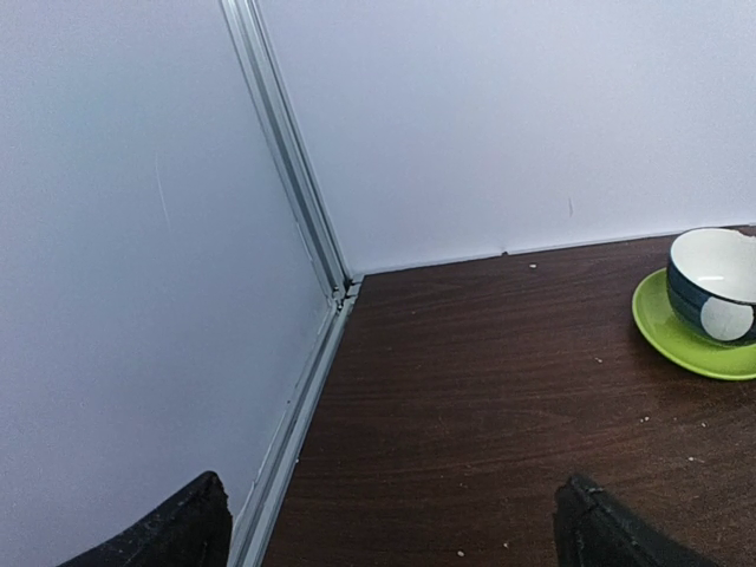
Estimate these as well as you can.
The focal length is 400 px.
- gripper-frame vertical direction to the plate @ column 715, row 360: down
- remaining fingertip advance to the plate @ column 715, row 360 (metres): 0.130
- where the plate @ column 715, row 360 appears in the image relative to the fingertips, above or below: above
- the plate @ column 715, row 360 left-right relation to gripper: right
